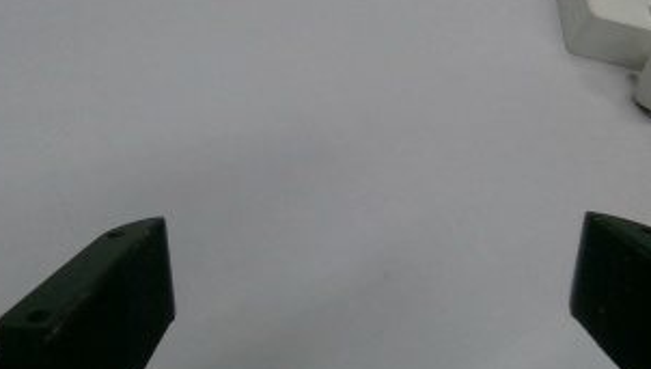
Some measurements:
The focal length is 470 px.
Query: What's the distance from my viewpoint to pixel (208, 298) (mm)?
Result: about 145 mm
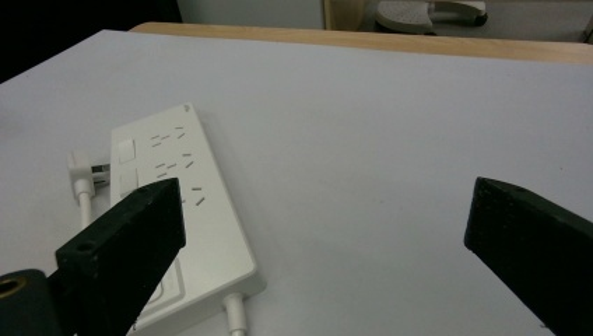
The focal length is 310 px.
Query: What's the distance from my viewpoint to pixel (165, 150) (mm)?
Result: about 266 mm
